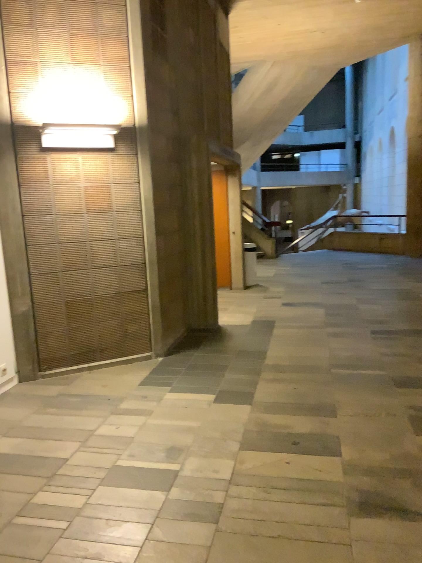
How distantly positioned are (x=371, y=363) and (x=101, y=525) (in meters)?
2.81

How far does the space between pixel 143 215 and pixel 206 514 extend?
279 cm

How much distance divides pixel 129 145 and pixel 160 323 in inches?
69.1

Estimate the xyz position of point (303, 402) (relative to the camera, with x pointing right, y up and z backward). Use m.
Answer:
(0.69, -0.93, -3.44)

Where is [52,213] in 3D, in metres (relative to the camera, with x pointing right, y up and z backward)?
(-1.37, 0.54, -4.08)

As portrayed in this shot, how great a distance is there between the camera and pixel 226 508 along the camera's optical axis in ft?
7.58

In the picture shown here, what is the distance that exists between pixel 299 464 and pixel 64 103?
11.0ft

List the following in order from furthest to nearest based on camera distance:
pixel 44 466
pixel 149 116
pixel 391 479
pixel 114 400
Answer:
1. pixel 149 116
2. pixel 114 400
3. pixel 44 466
4. pixel 391 479

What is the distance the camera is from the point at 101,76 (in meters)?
4.09

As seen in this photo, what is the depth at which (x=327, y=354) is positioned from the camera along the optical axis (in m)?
4.45

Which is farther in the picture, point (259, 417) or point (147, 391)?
point (147, 391)

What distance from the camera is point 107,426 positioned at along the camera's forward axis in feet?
10.5

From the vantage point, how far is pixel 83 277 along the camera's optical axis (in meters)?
4.26

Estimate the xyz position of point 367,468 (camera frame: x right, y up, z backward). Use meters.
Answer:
(0.86, -1.06, -2.58)

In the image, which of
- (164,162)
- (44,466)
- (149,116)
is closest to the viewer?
(44,466)

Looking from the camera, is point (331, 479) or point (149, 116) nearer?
point (331, 479)

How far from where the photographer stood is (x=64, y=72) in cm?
396

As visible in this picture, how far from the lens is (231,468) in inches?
104

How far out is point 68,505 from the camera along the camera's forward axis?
2.37m

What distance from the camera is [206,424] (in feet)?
10.4

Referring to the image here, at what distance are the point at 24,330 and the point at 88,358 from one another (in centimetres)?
64

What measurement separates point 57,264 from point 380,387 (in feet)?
9.52

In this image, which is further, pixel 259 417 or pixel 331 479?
pixel 259 417
